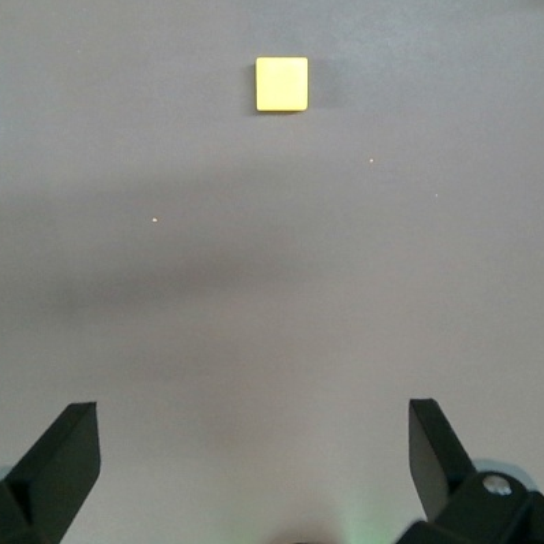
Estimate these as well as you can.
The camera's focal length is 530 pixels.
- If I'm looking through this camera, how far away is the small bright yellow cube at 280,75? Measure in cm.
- About 51.0 centimetres.
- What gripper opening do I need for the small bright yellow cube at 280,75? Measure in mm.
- About 49 millimetres.
